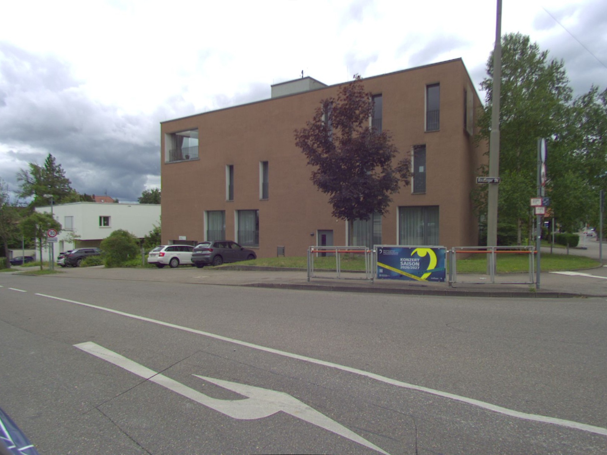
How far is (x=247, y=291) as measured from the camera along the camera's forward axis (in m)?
11.4

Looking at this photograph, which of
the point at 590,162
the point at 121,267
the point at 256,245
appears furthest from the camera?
the point at 121,267

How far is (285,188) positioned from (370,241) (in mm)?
6583

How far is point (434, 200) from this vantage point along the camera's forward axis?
65.6ft

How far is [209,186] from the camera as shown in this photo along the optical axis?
28328 mm

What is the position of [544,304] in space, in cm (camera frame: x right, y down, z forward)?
(511, 159, 814)

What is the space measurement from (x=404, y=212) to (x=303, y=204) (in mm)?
6314

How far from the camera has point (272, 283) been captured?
12.1 metres

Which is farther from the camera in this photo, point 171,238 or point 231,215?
point 171,238

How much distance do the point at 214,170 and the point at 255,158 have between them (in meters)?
3.91

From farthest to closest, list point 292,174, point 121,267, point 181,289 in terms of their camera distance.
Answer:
point 121,267, point 292,174, point 181,289

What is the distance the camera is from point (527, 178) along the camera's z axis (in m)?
19.1

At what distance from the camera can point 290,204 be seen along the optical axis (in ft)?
80.9

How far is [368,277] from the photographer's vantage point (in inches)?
497

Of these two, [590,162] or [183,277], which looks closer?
[183,277]

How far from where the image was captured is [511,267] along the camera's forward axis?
13.8 m

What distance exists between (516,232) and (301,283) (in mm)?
19799

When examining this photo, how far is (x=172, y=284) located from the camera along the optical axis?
15099mm

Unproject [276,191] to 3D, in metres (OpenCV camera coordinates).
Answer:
(-1.84, -2.36, 25.21)

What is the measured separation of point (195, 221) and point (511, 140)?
2165cm

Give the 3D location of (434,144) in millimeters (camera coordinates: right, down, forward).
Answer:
(6829, -4227, 19970)

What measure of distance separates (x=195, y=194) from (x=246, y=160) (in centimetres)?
550

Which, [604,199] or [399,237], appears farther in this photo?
[399,237]
